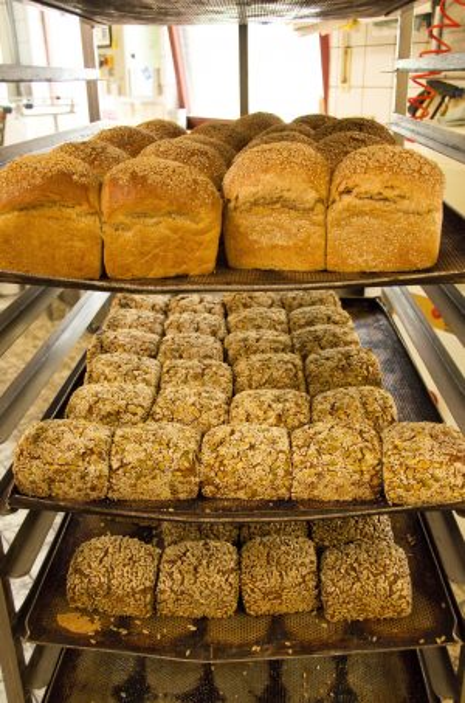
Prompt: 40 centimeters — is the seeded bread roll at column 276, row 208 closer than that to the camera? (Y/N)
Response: N

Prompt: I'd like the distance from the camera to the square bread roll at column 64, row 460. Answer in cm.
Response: 100.1

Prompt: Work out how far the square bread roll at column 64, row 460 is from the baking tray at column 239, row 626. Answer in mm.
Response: 274

